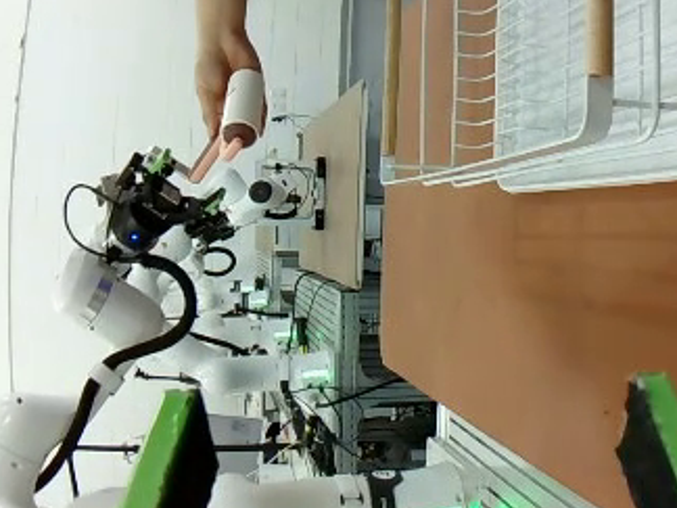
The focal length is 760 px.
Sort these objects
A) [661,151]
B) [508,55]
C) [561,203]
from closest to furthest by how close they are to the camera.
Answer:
[661,151], [561,203], [508,55]

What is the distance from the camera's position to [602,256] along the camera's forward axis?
0.637 meters

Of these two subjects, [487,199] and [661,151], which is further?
[487,199]

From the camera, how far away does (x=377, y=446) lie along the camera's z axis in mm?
2062

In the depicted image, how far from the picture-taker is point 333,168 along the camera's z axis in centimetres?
227.4

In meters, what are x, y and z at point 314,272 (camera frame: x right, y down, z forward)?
(-0.085, 0.066, 2.638)

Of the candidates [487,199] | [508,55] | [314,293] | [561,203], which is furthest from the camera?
[314,293]

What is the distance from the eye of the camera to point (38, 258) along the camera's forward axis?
3.594 meters

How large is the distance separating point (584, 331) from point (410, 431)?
146.4 centimetres

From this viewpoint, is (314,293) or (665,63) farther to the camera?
(314,293)

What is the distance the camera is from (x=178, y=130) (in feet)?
12.440

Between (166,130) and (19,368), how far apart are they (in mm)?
1420

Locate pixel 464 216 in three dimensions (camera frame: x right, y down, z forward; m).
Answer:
(0.170, -0.050, 1.012)

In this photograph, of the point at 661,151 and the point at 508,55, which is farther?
the point at 508,55

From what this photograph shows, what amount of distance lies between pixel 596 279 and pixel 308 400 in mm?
1893

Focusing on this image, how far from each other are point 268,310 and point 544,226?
242.0cm

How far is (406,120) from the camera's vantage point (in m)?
1.264

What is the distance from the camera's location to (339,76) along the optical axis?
429.8 cm

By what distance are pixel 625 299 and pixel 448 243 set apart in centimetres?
49.4

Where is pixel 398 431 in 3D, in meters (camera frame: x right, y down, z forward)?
(0.159, 0.495, 2.065)

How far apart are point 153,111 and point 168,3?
57.8cm

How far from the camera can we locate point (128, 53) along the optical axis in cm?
368.3

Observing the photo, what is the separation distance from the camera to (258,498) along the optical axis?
971mm
